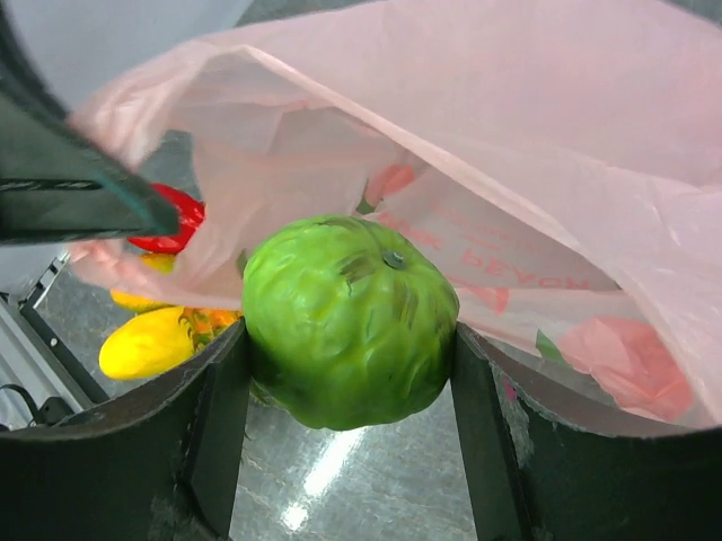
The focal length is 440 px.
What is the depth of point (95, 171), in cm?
18.8
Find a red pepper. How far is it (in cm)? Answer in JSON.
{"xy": [192, 211], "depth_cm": 43.8}
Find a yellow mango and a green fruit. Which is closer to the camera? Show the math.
Yellow mango: at (153, 343), depth ≈ 40.3 cm
Green fruit: at (350, 310), depth ≈ 11.6 cm
Depths: 11.6 < 40.3
Closer to the camera: green fruit
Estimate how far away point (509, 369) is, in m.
0.101
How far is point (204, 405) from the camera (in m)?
0.093
